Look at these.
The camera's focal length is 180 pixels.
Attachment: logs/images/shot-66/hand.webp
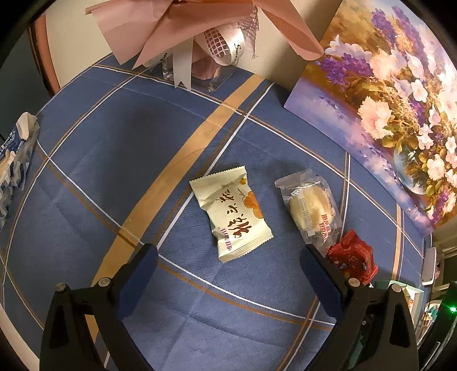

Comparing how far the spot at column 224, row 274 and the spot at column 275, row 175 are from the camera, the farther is the spot at column 275, row 175.
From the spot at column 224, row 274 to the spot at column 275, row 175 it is 13.6 cm.
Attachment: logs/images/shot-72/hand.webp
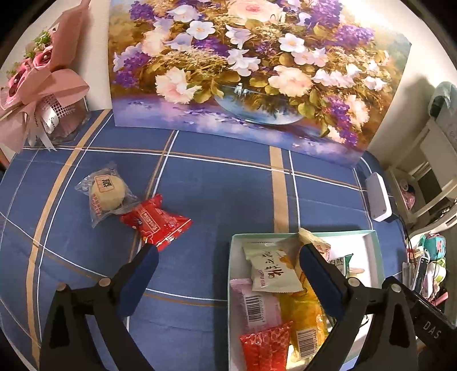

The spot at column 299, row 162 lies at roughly 34.2 cm from the camera.
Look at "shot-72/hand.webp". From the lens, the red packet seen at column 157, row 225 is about 19.2 cm away.
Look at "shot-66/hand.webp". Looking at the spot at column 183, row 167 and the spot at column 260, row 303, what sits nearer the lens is the spot at column 260, row 303.
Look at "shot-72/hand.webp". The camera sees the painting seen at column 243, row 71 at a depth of 24.1 cm.
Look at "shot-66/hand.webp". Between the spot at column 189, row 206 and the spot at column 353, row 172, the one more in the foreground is the spot at column 189, row 206.
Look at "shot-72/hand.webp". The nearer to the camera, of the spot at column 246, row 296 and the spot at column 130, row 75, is the spot at column 246, row 296.
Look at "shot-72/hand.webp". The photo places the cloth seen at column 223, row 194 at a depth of 27.8 cm.
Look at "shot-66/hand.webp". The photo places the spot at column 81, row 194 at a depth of 15.9 cm.
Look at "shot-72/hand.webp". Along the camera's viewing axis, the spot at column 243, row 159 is 32.0 cm out.
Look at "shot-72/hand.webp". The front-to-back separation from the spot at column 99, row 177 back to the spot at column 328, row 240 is 5.0 cm.
